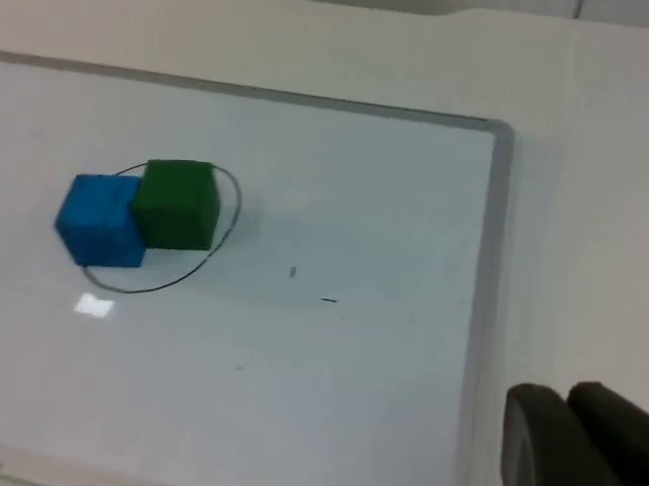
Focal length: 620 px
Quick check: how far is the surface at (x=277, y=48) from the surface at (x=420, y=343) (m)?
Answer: 0.381 m
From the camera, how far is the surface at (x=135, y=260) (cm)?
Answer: 46.5 cm
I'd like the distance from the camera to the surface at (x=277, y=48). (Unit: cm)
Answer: 65.4 cm
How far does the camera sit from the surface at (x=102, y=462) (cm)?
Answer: 37.9 cm
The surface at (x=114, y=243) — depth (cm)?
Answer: 44.5 cm
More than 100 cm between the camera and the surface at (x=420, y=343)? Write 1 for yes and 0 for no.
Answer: 0
